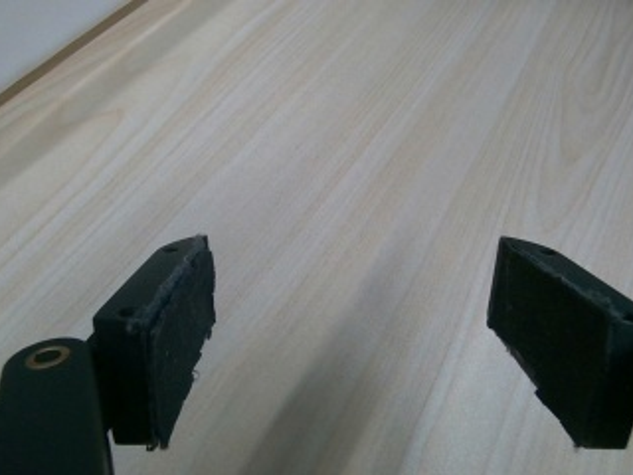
Tell me how far into the scene the surface at (143, 60) sits, measured from the camera. Report lengths in centimeters. Roughly is fine. Reply in plain English. The distance between the lens and the surface at (143, 60) is 19 centimetres.
Estimate how far the surface at (546, 159) lies from the surface at (165, 329) in the physical scene. Report lengths in centimeters. Roughly is fine. Reply in plain English. The surface at (165, 329) and the surface at (546, 159) sit about 19 centimetres from each other.
Which has more distance from the camera: the surface at (546, 159) or the surface at (165, 329)? Reply in plain English. Of the surface at (165, 329) and the surface at (546, 159), the one with the larger depth is the surface at (546, 159).
The surface at (143, 60) is how far from the surface at (113, 311) (centimeters)? Roughly is fine. Reply in plain English. Between the surface at (113, 311) and the surface at (143, 60), the distance is 16 centimetres.
What depth does the camera see the surface at (380, 151) at (centimeters)? Roughly is fine. Reply in plain English. The distance from the camera to the surface at (380, 151) comes out to 18 centimetres.
